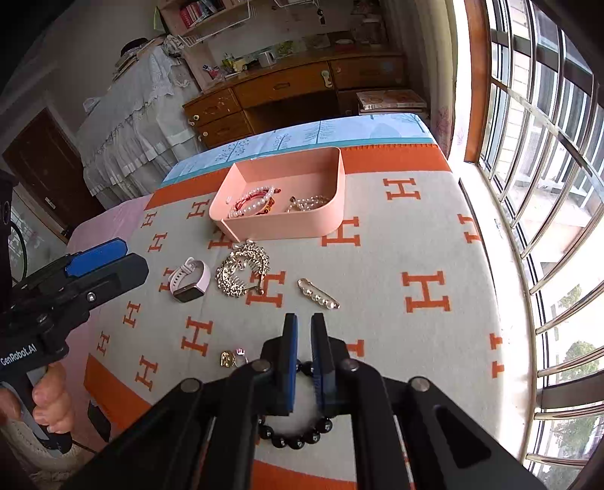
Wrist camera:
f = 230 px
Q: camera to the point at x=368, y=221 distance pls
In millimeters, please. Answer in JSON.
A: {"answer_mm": 270}
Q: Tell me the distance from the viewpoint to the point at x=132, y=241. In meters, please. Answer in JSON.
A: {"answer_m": 0.428}
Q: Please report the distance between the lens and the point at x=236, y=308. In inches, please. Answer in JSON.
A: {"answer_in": 10.2}
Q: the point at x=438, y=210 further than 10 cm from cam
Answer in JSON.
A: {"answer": true}
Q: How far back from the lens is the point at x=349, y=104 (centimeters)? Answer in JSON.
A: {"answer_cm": 89.6}
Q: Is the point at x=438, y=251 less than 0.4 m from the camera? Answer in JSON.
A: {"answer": true}
